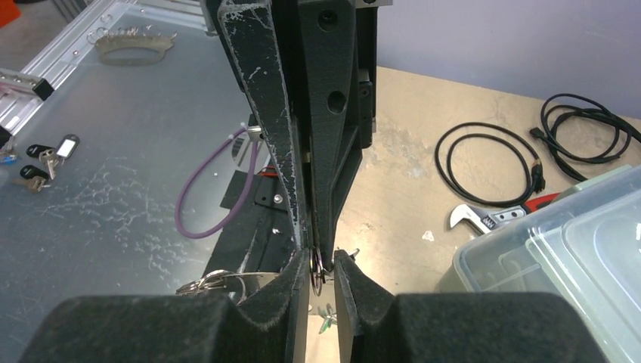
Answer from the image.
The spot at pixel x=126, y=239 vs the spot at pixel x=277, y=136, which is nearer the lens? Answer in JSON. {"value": "spot at pixel x=277, y=136"}
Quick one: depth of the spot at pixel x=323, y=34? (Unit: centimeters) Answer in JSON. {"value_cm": 12.6}
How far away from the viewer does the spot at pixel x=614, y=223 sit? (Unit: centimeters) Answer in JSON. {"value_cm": 26.6}
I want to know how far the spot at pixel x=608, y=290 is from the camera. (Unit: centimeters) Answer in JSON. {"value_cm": 24.0}
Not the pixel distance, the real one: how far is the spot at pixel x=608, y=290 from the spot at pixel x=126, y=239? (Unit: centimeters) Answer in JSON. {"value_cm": 53.7}
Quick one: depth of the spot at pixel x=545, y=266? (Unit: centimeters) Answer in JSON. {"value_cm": 25.8}
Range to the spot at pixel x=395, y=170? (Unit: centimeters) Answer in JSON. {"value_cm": 53.7}
